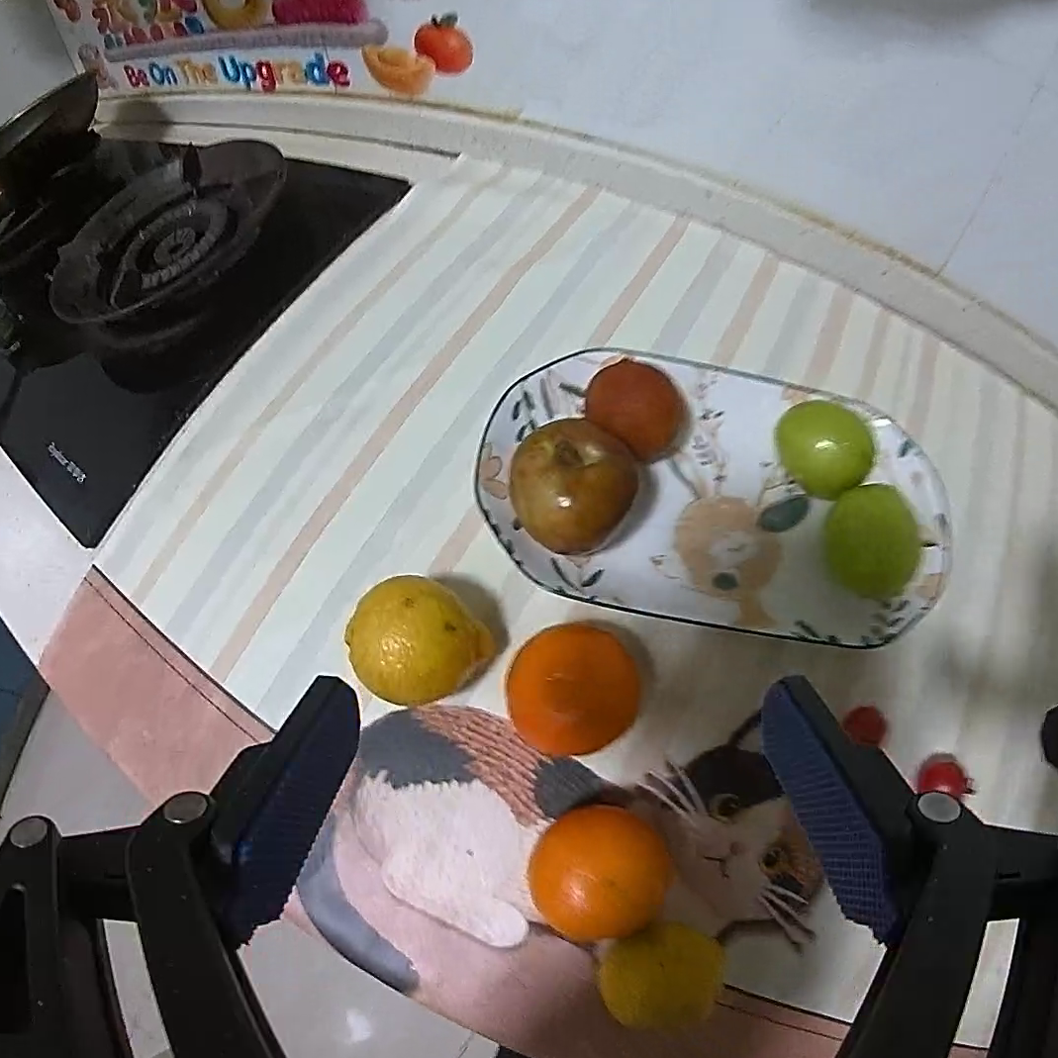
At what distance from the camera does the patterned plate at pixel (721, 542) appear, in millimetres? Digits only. 328
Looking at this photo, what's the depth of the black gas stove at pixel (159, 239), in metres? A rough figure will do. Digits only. 0.43
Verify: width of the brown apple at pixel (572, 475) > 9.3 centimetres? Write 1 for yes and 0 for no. 0
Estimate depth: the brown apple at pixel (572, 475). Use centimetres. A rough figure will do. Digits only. 28
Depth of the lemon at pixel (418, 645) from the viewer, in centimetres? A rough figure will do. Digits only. 25
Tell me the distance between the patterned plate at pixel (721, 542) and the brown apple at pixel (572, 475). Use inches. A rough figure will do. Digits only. 4
